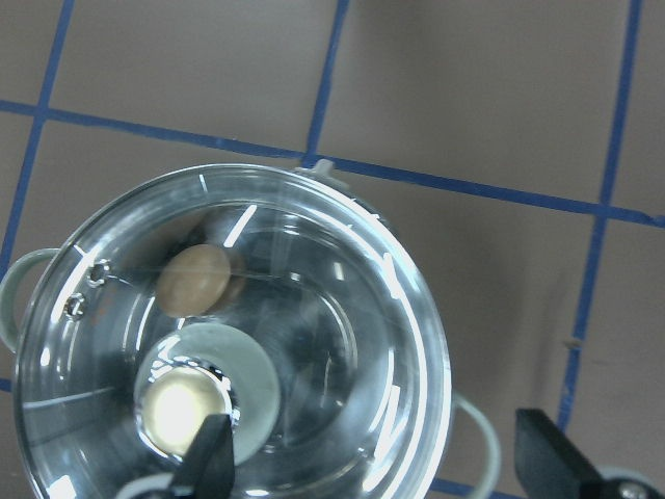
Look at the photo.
**Question:** closest to cam between point <373, 116> and point <221, 368>?
**Answer:** Point <221, 368>

**Question:** how far apart point <302, 41> and point <603, 348>
**Answer:** 34.9 cm

**Question:** From the camera's point of view, which is nearer: point <187, 371> or point <603, 348>?
**Answer:** Point <187, 371>

**Question:** i need the depth for point <420, 69>
**Answer:** 40.2 cm

**Question:** What's the distance to point <7, 207> from the camera position?
**Answer:** 42.4 cm

**Question:** distance camera point <302, 41>
**Answer:** 41.2 cm

**Question:** distance point <373, 116> and point <420, 69>
**Answer:** 5.6 cm

**Question:** Estimate the true distance between point <221, 368> and point <187, 371>.
**Answer:** 1.5 cm

